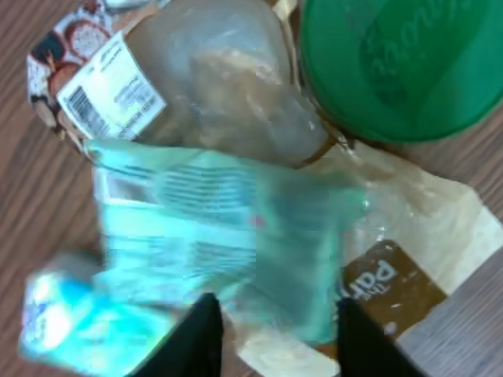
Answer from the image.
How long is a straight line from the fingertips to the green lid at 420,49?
84 mm
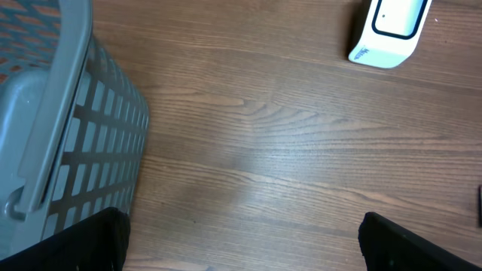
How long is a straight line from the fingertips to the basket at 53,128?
117 mm
